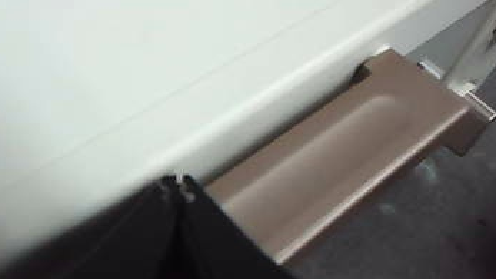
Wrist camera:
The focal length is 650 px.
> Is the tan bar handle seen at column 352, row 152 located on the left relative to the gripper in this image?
nope
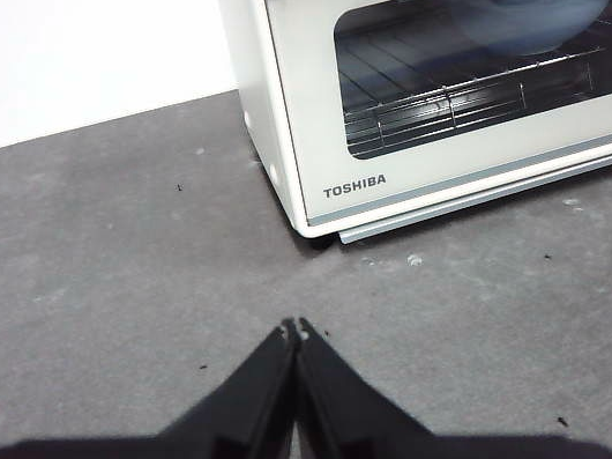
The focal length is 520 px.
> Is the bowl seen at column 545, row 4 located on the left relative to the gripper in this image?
nope
